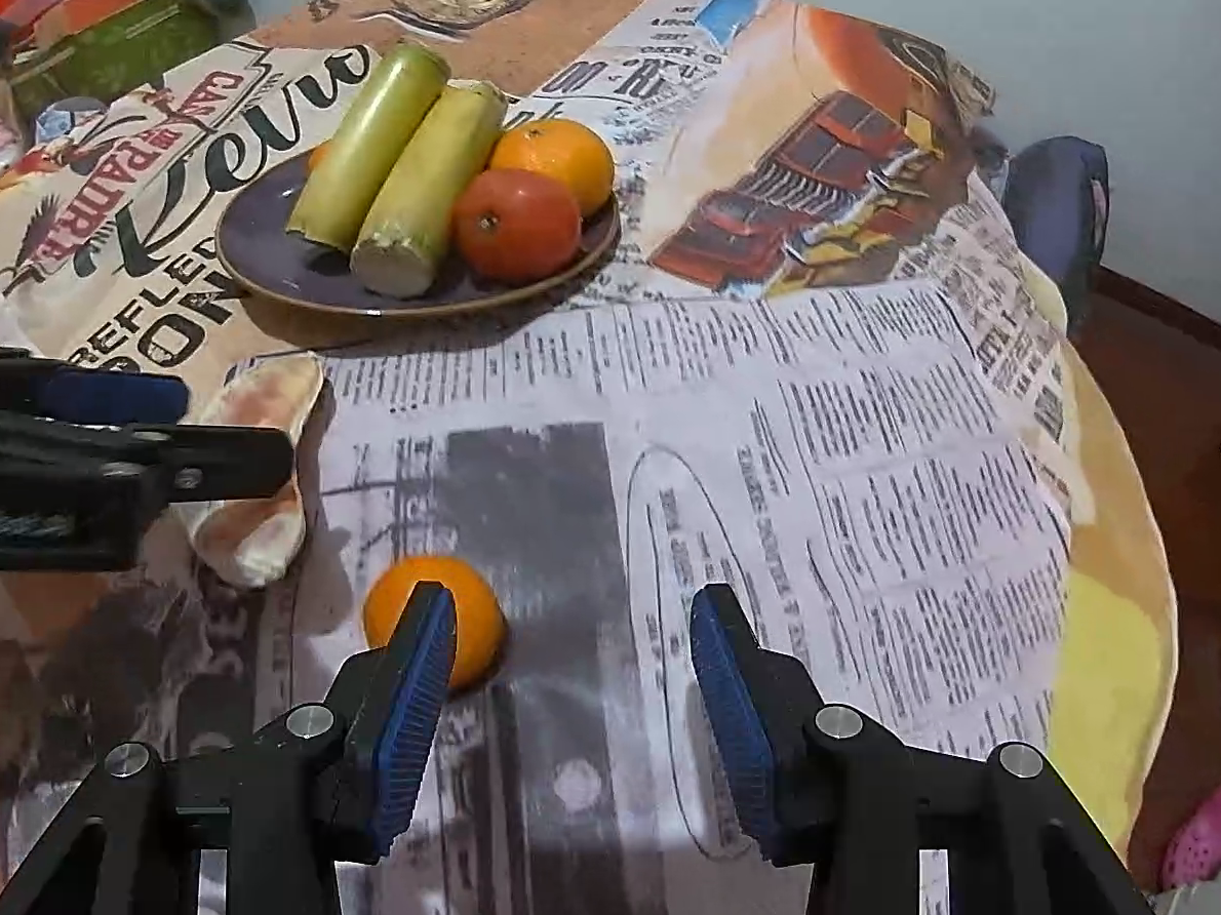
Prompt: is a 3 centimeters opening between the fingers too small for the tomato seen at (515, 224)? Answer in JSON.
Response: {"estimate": true}

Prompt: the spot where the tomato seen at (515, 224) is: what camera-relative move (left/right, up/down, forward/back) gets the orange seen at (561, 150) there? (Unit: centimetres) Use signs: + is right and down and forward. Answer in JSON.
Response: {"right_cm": -1.7, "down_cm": 4.8, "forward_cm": -3.3}

